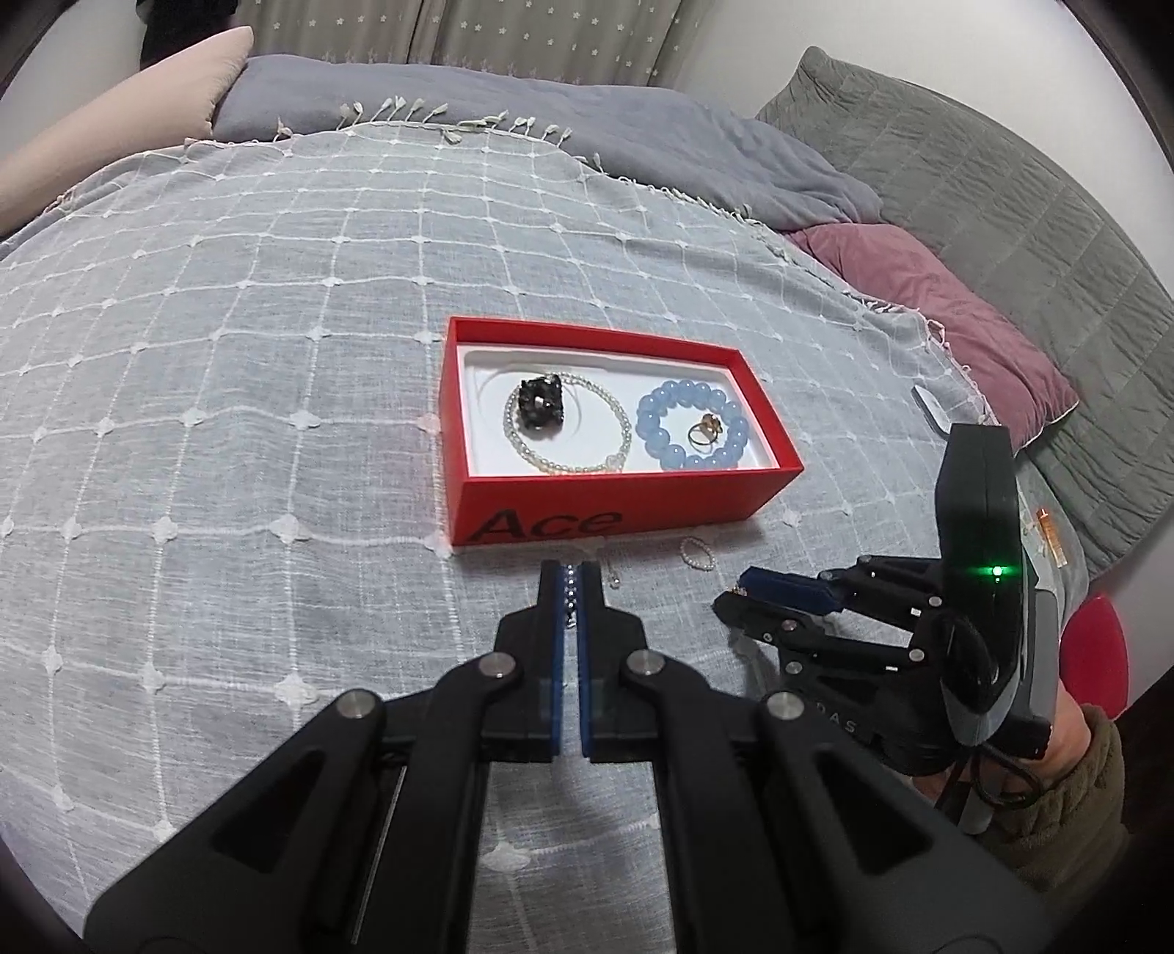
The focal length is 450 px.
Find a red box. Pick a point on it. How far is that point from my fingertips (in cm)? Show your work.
Where the fingertips would meet: pixel (566, 580), depth ≈ 13.1 cm
Red box: pixel (536, 505), depth ≈ 18.2 cm
Ahead = object depth - fingertip depth = 18.2 - 13.1 = 5.1 cm
Right of the fingertips ≈ -1.3 cm
Down from the fingertips ≈ -1.8 cm
Distance = √(ahead² + right² + down²) = √(5.1² + (-1.3)² + (-1.8)²) = 5.6 cm
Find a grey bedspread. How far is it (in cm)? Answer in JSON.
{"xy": [226, 548], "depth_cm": 15.5}
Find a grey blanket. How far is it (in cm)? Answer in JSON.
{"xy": [654, 137], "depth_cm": 85.5}
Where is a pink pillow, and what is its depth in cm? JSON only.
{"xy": [886, 263], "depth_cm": 68.0}
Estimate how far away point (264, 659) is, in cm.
13.7
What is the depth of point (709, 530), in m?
0.248
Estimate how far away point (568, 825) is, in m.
0.134
